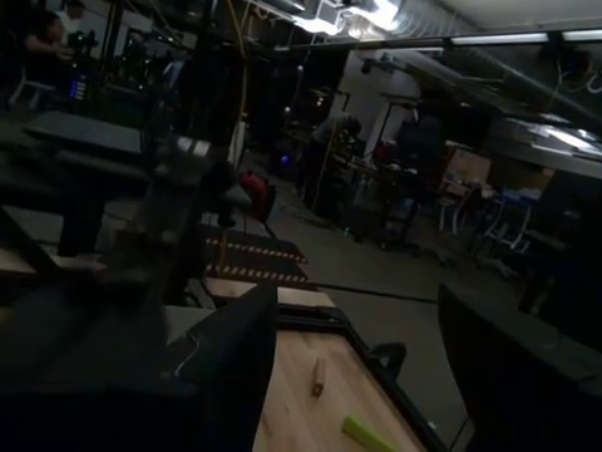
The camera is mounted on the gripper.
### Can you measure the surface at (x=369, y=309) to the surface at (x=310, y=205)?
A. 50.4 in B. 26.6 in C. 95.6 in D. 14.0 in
C.

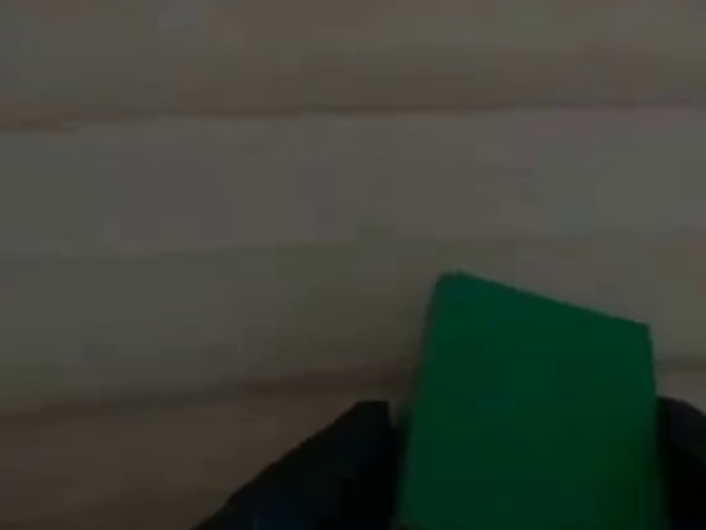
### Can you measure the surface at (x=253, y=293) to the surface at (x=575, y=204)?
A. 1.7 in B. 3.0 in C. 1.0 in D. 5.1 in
A.

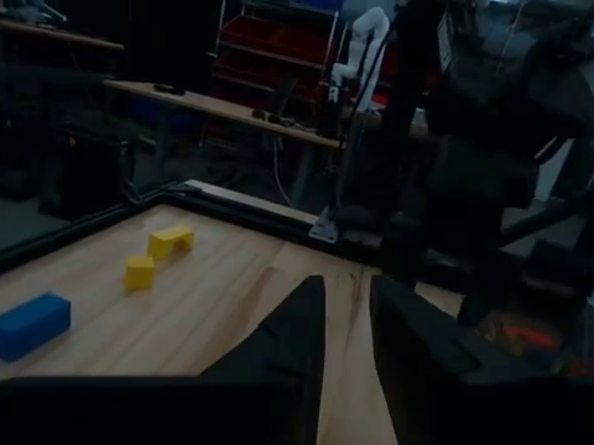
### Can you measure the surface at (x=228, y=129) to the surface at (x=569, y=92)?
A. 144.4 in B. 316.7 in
A.

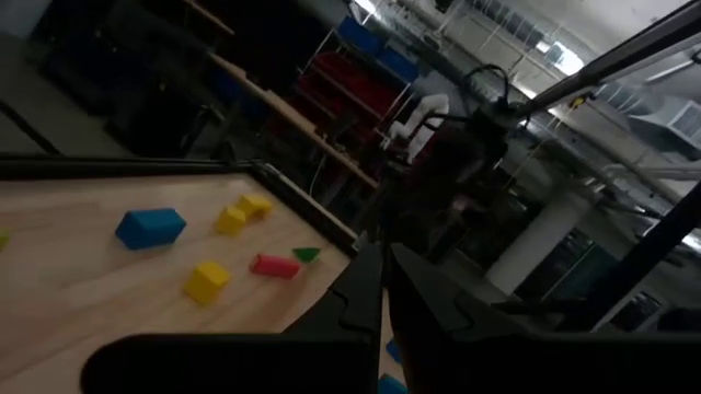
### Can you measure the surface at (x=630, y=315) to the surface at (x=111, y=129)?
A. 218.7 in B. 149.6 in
A.

